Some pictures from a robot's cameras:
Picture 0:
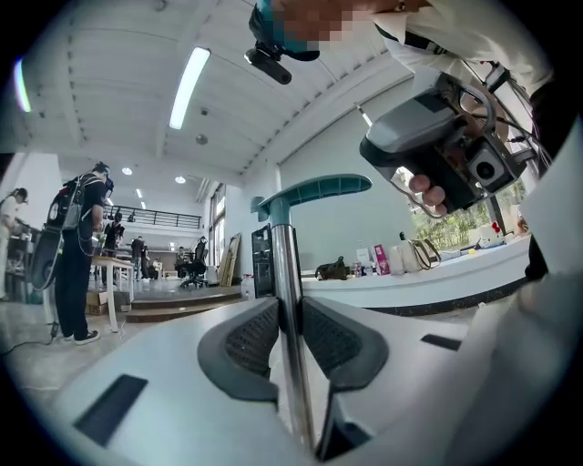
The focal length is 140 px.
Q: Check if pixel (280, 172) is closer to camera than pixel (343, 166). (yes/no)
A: No.
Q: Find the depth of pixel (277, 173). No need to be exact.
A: 2.6 m, roughly.
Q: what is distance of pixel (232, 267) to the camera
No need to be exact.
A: It's about 2.9 m away.
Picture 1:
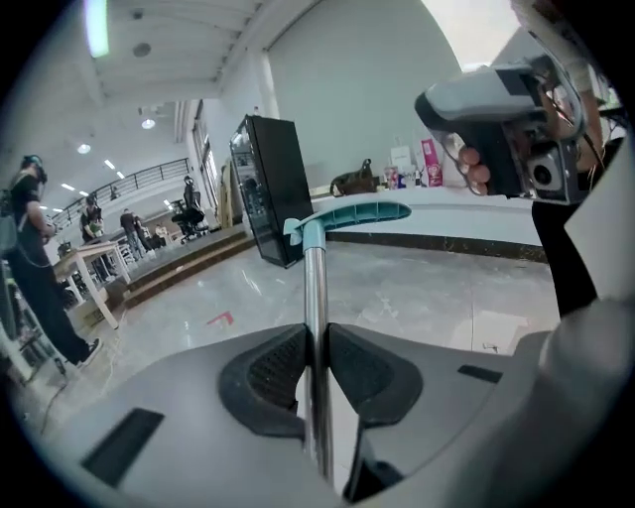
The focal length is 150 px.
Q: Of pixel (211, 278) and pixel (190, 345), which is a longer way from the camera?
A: Pixel (211, 278) is further away.
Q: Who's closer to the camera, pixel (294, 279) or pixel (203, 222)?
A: Looks like pixel (294, 279).
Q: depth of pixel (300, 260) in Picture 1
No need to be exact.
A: 1.1 m.
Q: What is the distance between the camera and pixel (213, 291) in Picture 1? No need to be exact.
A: The depth is 1.0 m.
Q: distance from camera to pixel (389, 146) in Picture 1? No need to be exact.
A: Roughly 0.9 m from the viewpoint.
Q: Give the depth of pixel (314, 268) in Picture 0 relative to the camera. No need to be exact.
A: About 1.8 m.
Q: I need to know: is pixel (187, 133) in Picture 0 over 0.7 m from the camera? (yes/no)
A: Yes.
